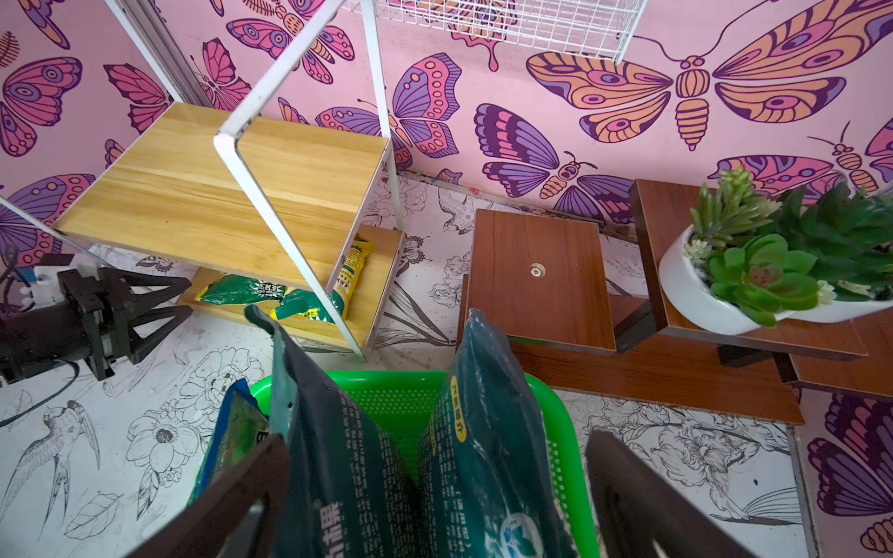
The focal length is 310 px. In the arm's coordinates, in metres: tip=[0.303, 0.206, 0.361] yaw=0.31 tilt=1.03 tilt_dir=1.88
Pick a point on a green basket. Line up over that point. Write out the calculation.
Green basket: at (395, 396)
Where the gripper would land: (437, 470)
Error right in the image ≈ -0.049 m
Error up in the image ≈ 0.076 m
Image right, in the arm's axes = (cos(yaw), sin(yaw)) = (cos(0.31), sin(0.31)) = (0.952, 0.305)
Image up, in the arm's axes = (-sin(yaw), cos(yaw)) = (-0.305, 0.952)
Move = error right · image right + error up · image up = -0.049 · (0.952, 0.305) + 0.076 · (-0.305, 0.952) = (-0.070, 0.057) m
Target = tip + move = (0.303, 0.206) + (-0.070, 0.057) = (0.233, 0.263) m
Length of the move = √((-0.070)² + 0.057²) = 0.090 m
Already lined up (within 0.02 m)? 0.090 ≥ 0.02, so no
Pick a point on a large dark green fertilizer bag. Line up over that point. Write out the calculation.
Large dark green fertilizer bag: at (491, 508)
Where the gripper would land: (437, 470)
Error right in the image ≈ 0.025 m
Error up in the image ≈ -0.015 m
Image right, in the arm's axes = (cos(yaw), sin(yaw)) = (cos(0.31), sin(0.31)) = (0.952, 0.305)
Image up, in the arm's axes = (-sin(yaw), cos(yaw)) = (-0.305, 0.952)
Move = error right · image right + error up · image up = 0.025 · (0.952, 0.305) + (-0.015) · (-0.305, 0.952) = (0.028, -0.007) m
Target = tip + move = (0.303, 0.206) + (0.028, -0.007) = (0.331, 0.199) m
Length of the move = √(0.028² + (-0.007)²) = 0.029 m
Already lined up (within 0.02 m)? 0.029 ≥ 0.02, so no
